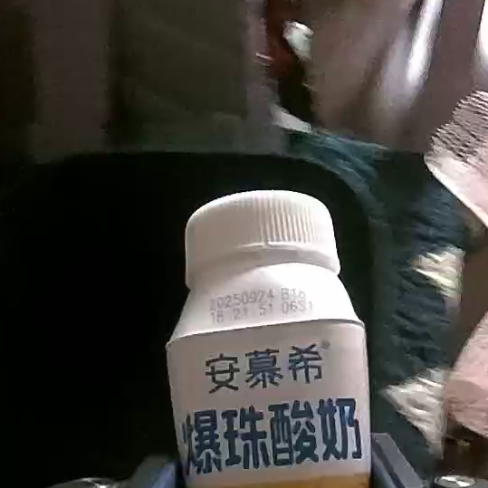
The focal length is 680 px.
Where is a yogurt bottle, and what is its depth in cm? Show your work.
Location: (269, 341)
Edges: (174, 423), (369, 410)
Size in the image = √((369 − 174)² + (423 − 410)²) = 195 px
True size ≈ 3.8 cm
Depth = focal length × true size / size in the image = 680 × 3.8 / 195 = 13.3 cm
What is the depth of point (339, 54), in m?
1.41
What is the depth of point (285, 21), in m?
0.69
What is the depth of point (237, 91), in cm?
48.1
